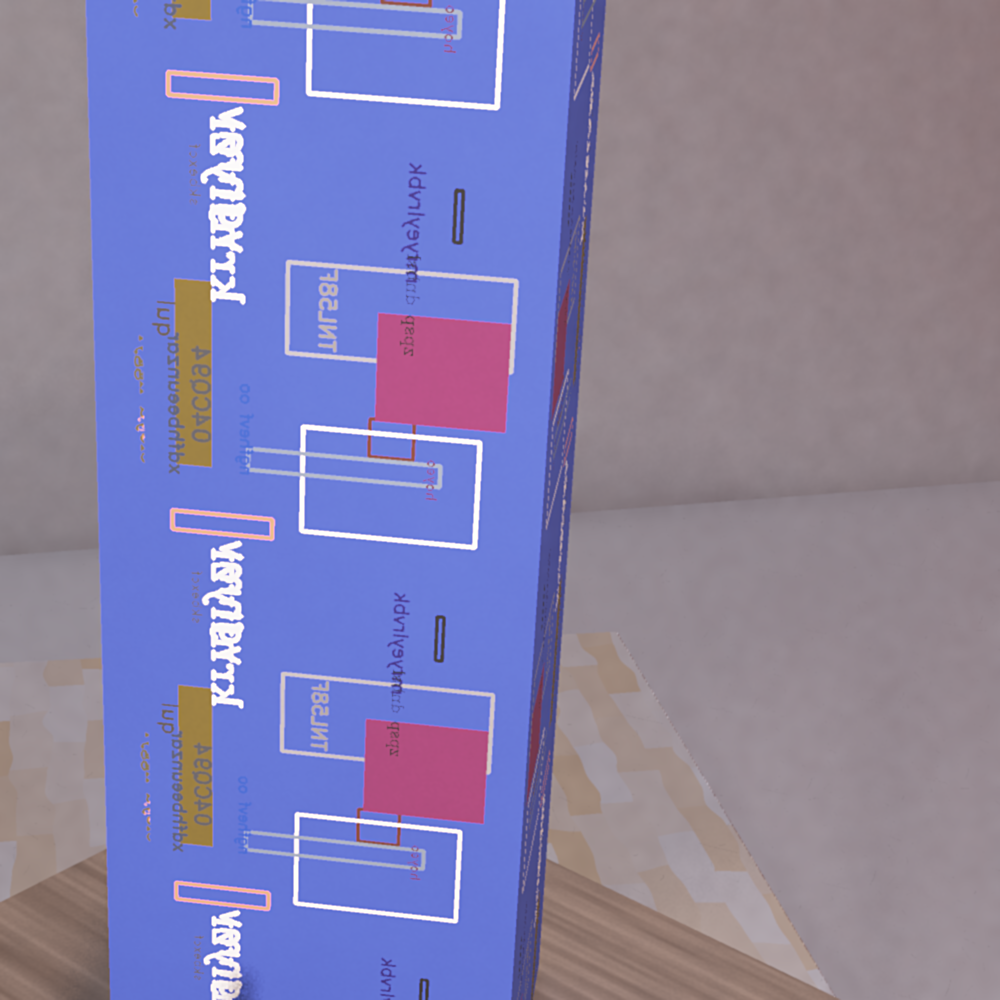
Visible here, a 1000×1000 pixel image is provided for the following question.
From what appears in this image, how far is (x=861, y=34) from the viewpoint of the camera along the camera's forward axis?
10.818 feet

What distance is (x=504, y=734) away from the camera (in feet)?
1.090

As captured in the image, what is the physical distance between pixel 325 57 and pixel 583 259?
0.080 meters

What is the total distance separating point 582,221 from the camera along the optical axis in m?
0.349

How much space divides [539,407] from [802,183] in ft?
10.285

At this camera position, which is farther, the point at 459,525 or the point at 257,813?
the point at 257,813

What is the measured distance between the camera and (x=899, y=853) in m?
2.528

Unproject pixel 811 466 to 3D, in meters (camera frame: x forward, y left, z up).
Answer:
(3.580, -0.539, 0.058)

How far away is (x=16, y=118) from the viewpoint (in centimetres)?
295.1

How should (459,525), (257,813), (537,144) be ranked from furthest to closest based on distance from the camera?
(257,813) > (459,525) > (537,144)

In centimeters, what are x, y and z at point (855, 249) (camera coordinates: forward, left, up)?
(344.3, -59.2, 41.7)

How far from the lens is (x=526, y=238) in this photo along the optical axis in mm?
301

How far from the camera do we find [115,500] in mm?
325

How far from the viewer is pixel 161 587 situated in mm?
330

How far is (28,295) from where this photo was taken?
10.019 ft

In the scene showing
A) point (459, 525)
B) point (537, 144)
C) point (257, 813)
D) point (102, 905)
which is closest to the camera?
point (537, 144)

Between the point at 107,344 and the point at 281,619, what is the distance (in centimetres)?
5.1

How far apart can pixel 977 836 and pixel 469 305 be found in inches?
94.01

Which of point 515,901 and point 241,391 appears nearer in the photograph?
point 241,391

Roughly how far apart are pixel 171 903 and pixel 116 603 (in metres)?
0.056

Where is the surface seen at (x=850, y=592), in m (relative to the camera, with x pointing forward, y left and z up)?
(3.232, -0.548, -0.145)

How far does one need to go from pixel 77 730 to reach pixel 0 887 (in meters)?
0.196
